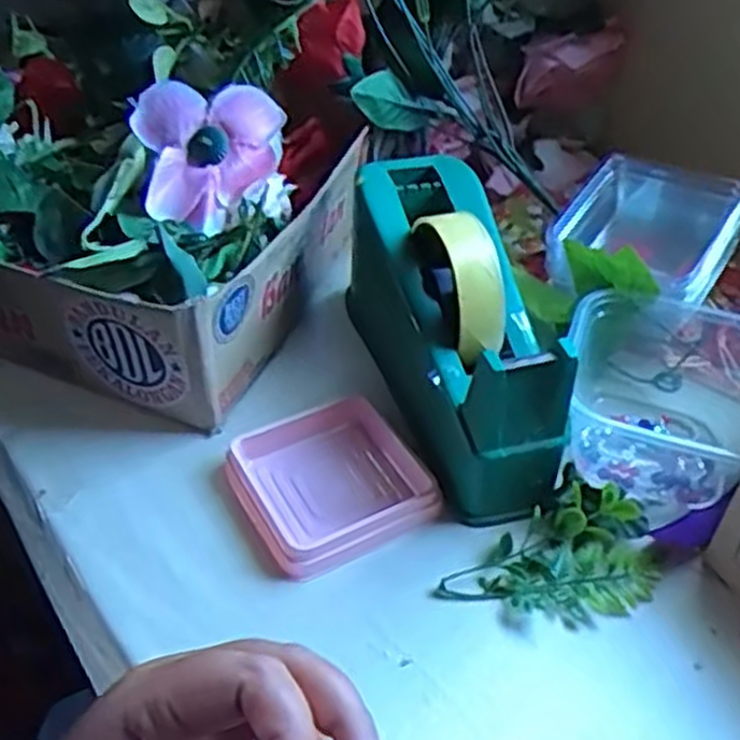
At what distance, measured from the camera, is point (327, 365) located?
23.51 inches

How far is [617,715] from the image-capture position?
375 millimetres

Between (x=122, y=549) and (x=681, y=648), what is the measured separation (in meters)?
0.283

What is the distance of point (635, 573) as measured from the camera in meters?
0.424

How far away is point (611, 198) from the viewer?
22.49 inches

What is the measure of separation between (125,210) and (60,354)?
9.8 cm

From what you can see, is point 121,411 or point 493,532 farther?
point 121,411

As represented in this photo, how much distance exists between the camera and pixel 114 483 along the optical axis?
47.3 cm

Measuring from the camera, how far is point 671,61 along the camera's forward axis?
645 mm

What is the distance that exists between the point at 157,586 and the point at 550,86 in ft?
1.544

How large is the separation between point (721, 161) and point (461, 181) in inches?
10.76

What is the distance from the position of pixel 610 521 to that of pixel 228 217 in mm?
300

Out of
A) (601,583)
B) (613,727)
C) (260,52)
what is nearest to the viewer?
(613,727)

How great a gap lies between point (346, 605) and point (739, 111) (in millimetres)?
473

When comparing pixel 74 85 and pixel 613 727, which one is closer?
pixel 613 727

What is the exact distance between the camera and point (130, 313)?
1.476ft

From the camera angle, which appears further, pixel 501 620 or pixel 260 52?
pixel 260 52

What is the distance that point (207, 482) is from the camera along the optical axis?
0.470 metres

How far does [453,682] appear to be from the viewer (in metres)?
0.385

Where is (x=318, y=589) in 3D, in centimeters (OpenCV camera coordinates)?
(-2.5, 11.0, 42.8)

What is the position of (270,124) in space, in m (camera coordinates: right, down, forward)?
(-0.063, -0.155, 0.541)

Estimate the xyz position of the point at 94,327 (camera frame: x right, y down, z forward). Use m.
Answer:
(-0.152, -0.023, 0.476)

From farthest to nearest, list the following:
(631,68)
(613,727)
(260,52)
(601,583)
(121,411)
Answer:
1. (631,68)
2. (260,52)
3. (121,411)
4. (601,583)
5. (613,727)
